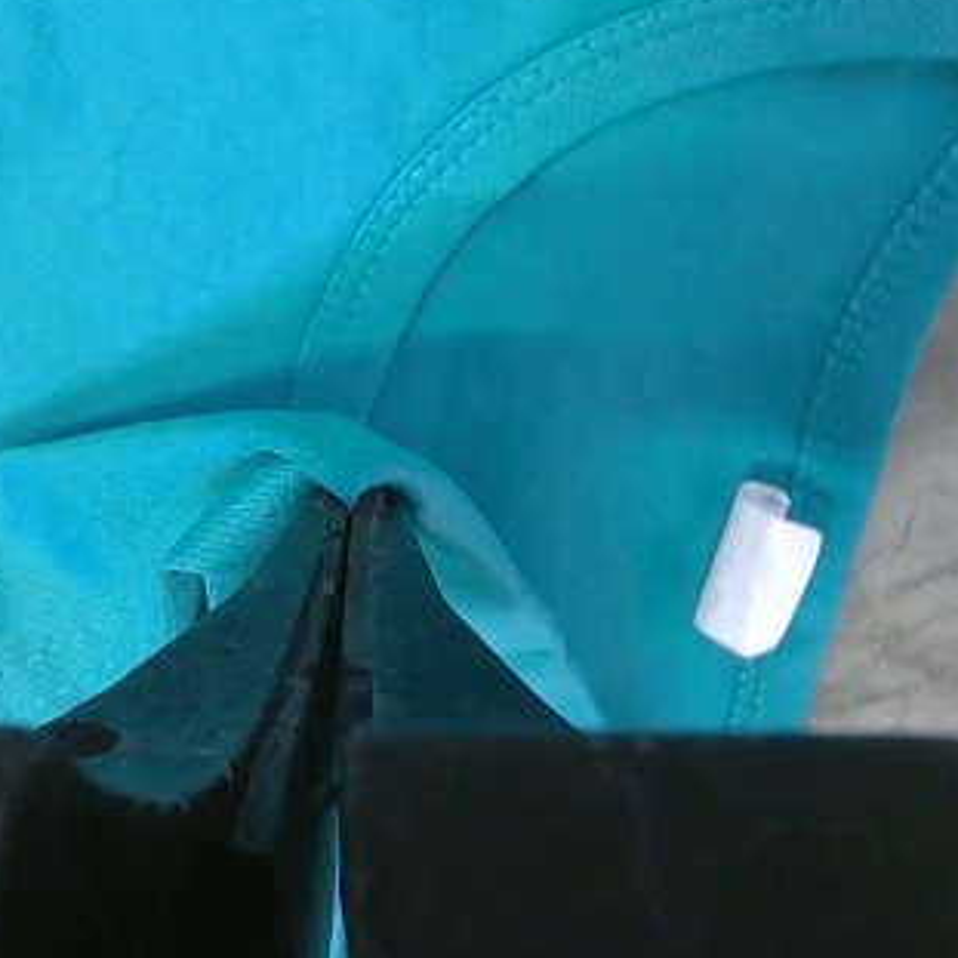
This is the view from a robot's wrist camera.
1. Say right or left: which way should the small white tag move to be centred horizontally in this photo?
Left.
2. Considering the gripper fingers open to 30 mm, is the small white tag too wide to fit between them?
No.
3. If you start at the small white tag and move toward the collar in the picture, do you go down or up?
Up.
